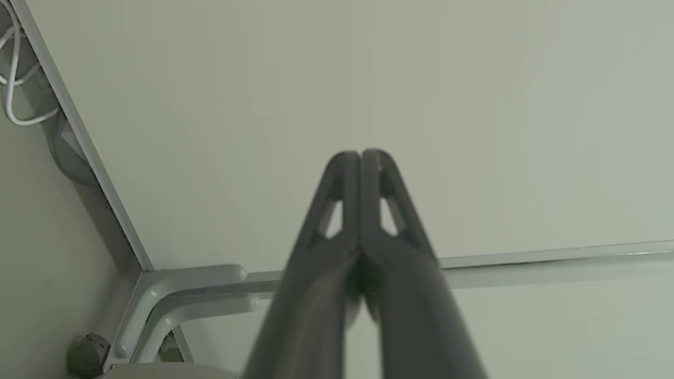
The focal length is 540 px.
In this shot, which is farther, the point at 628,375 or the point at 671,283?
the point at 628,375

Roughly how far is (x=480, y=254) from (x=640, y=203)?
270mm

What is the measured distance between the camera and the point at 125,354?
91.3 cm

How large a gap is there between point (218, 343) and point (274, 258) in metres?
0.284

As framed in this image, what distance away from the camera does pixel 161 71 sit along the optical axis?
741mm

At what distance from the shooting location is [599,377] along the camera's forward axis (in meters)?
1.092

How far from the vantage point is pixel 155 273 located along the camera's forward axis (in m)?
0.997

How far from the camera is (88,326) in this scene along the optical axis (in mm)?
930

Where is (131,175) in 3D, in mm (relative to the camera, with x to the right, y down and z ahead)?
(-321, -23, 863)

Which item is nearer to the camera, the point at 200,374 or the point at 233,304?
the point at 200,374

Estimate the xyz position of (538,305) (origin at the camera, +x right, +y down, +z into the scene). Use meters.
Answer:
(0.369, 0.211, 0.976)

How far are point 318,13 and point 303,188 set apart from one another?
0.960 feet

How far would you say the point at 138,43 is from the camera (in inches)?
28.19

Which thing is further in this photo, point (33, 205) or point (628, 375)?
point (628, 375)

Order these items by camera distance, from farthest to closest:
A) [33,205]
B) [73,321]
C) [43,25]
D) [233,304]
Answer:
[233,304]
[73,321]
[33,205]
[43,25]

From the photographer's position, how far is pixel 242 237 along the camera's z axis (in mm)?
930

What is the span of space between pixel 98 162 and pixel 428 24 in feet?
1.794

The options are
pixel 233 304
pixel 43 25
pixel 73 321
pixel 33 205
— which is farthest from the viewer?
pixel 233 304

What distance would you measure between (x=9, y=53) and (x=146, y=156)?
236 millimetres

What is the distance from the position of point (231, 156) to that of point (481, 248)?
0.443 meters

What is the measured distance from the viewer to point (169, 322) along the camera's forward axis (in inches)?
41.01

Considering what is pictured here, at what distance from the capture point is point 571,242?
0.884 meters

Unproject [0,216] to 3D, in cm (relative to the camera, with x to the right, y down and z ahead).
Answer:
(-45.3, 3.5, 75.2)
